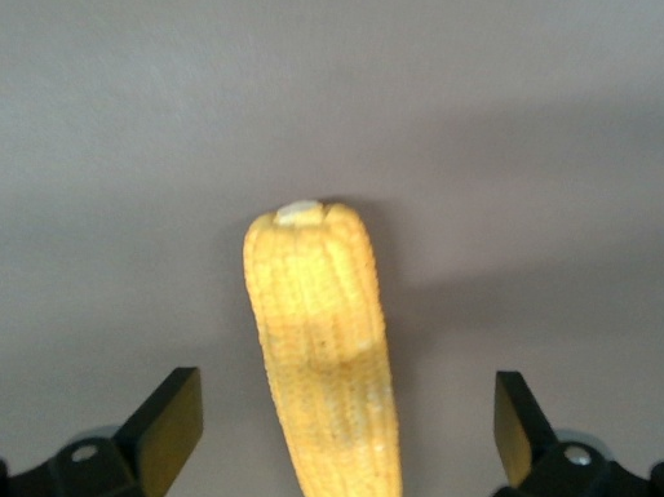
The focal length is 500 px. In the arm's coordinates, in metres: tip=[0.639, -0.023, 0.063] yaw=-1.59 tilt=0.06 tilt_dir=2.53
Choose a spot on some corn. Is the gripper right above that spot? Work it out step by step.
Corn: at (309, 253)
Spot straight below the gripper: (357, 351)
Offset right in the image ≈ -0.017 m
Offset up in the image ≈ 0.039 m
Image right, in the arm's axes = (cos(yaw), sin(yaw)) = (cos(-1.59), sin(-1.59)) = (-0.019, -1.000)
Image up, in the arm's axes = (-sin(yaw), cos(yaw)) = (1.000, -0.019)
Move = offset right · image right + offset up · image up = -0.017 · (-0.019, -1.000) + 0.039 · (1.000, -0.019) = (0.039, 0.016) m
Goal = tip + move = (0.639, -0.023) + (0.039, 0.016) = (0.678, -0.007) m
Distance to move = √(0.039² + 0.016²) = 0.042 m
Lined up (within 0.02 m)? 0.042 ≥ 0.02, so no
